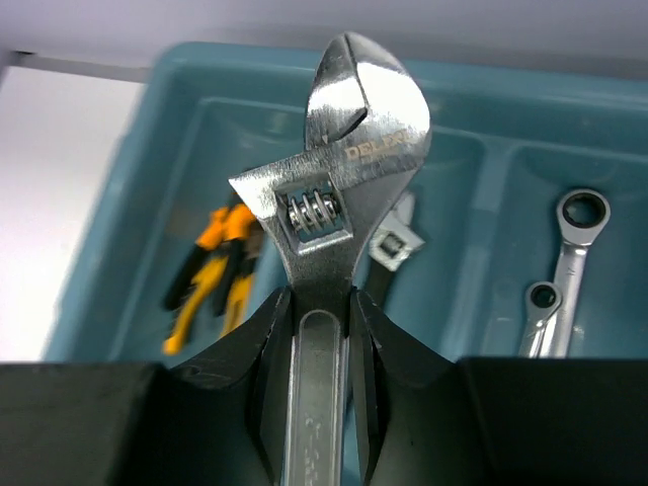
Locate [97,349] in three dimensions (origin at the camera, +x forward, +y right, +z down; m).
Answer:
(0.286, -0.161, 0.079)

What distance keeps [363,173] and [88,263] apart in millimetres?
239

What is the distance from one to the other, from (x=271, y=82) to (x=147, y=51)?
18.3cm

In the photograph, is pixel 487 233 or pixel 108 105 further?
pixel 108 105

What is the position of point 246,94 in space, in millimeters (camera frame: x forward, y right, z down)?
(303, -56, -112)

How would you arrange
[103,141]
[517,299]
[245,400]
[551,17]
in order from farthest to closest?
1. [103,141]
2. [517,299]
3. [551,17]
4. [245,400]

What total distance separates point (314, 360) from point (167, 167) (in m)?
0.233

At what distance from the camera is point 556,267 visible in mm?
269

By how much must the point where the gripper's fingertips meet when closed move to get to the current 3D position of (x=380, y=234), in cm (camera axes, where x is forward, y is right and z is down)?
(14.8, 4.4, -2.6)

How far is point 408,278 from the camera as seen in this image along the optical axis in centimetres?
28.8

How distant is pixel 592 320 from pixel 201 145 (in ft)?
1.035

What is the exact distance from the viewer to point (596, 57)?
0.761 ft

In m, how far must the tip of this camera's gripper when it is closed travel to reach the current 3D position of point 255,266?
0.171

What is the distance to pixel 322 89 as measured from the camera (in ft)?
0.369

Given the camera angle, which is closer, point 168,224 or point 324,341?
point 324,341

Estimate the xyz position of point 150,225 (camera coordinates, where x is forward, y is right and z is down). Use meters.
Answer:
(0.308, -0.132, -0.012)

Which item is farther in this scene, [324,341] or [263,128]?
[263,128]

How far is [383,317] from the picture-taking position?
10.9 centimetres

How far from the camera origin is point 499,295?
274 millimetres

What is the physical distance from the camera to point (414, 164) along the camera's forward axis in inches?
4.58

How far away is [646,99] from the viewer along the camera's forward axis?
0.208 m

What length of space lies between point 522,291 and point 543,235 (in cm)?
4.2

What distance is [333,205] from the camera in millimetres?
120

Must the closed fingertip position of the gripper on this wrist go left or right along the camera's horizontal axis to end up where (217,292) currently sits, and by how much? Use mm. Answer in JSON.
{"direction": "left", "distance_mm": 78}

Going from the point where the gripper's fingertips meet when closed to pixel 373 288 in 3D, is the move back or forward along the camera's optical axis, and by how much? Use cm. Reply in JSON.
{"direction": "forward", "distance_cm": 14.5}

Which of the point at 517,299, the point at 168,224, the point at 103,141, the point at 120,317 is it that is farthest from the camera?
the point at 103,141

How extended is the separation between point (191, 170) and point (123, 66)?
199mm
